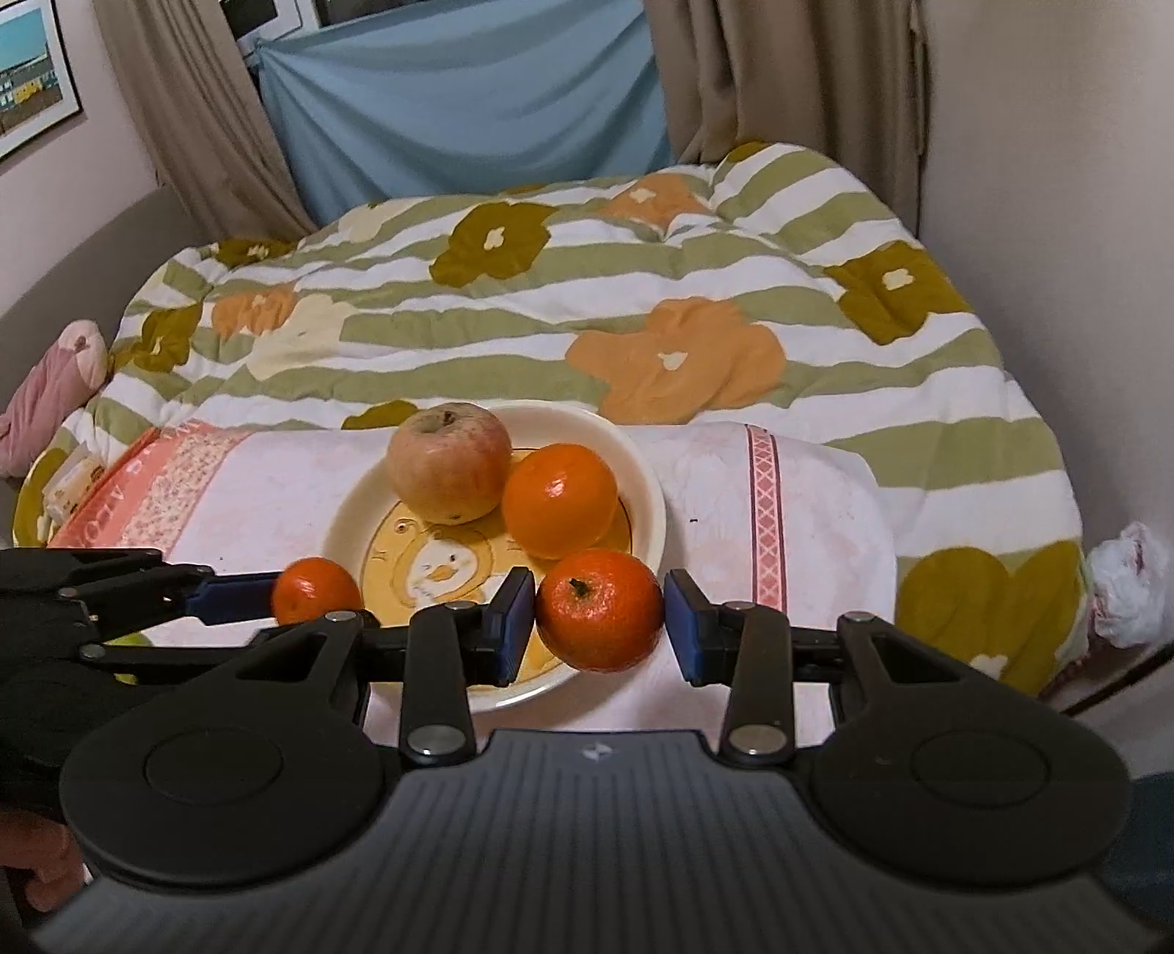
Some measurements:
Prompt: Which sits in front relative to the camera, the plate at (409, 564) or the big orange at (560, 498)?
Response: The big orange

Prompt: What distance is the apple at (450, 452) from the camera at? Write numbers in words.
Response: Twenty-eight centimetres

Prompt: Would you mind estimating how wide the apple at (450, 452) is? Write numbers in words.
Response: Seven centimetres

